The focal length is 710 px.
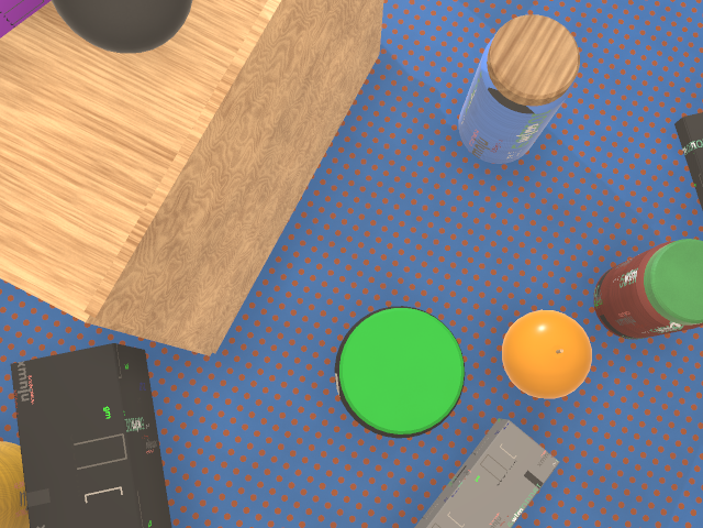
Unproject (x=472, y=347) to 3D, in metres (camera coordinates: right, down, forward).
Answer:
(0.096, 0.065, 0.558)

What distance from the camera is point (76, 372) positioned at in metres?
0.482

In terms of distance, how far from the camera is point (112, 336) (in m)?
0.561

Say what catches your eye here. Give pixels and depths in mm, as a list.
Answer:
- jar [517,87]: 457 mm

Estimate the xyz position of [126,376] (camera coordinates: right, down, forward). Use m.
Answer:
(-0.155, 0.078, 0.499)

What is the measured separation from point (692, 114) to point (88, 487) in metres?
0.534

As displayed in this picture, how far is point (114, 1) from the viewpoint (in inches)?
10.77

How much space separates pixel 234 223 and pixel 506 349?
0.727 feet

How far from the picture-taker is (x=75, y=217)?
30.8cm

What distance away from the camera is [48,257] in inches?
11.99

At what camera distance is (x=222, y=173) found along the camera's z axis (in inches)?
14.33

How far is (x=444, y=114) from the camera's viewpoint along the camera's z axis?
1.946 ft

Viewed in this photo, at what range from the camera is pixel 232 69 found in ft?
1.047

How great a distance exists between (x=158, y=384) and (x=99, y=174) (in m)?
0.279
